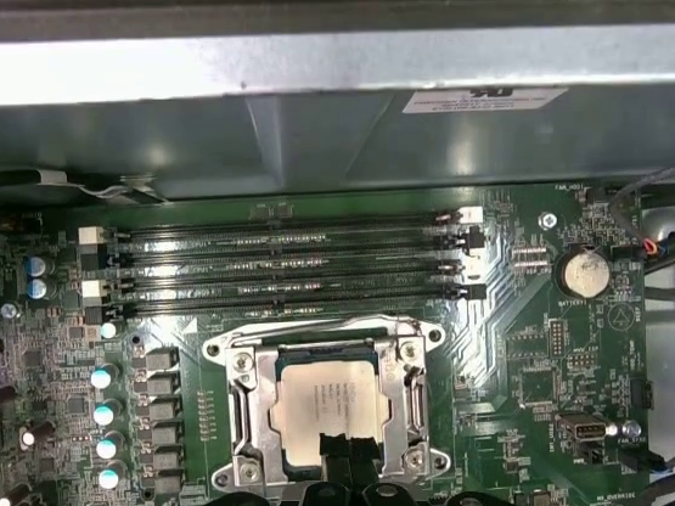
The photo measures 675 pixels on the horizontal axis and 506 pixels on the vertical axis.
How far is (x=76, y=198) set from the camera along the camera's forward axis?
0.614ft

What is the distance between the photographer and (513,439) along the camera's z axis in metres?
0.213

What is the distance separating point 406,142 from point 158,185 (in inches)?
3.96

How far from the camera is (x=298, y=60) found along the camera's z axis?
55mm

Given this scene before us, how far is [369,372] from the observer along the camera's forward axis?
0.199 m

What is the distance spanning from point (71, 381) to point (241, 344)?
0.074 m

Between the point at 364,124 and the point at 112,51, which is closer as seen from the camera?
the point at 112,51

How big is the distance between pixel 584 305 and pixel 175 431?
0.185m

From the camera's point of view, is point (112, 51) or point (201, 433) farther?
point (201, 433)

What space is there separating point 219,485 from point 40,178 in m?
0.141

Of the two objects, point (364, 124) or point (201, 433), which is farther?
point (201, 433)

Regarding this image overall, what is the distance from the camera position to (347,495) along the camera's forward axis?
0.109 meters

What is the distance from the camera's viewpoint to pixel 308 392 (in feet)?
0.646

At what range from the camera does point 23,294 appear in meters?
0.195

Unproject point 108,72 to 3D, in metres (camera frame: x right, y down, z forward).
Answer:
(-0.025, -0.020, 0.053)

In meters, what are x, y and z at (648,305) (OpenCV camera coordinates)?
(0.151, 0.026, 0.236)

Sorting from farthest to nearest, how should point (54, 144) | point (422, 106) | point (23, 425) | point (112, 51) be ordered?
point (23, 425) → point (54, 144) → point (422, 106) → point (112, 51)

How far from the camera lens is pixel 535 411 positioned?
21.4cm

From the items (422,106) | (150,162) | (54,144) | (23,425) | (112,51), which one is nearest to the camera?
(112,51)

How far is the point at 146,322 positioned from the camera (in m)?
0.199

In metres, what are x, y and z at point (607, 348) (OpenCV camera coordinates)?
(0.121, 0.043, 0.217)

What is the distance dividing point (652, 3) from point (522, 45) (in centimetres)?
1.7

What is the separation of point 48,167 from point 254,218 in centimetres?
7.9
